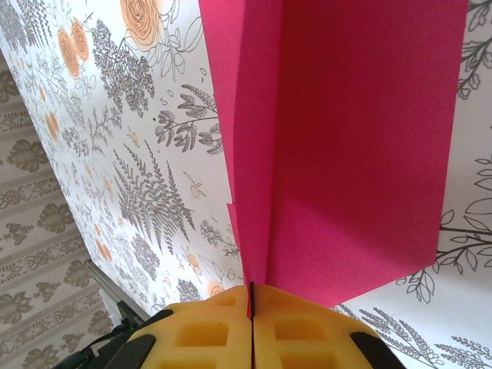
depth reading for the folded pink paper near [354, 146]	4 inches
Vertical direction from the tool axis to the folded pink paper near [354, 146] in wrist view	up
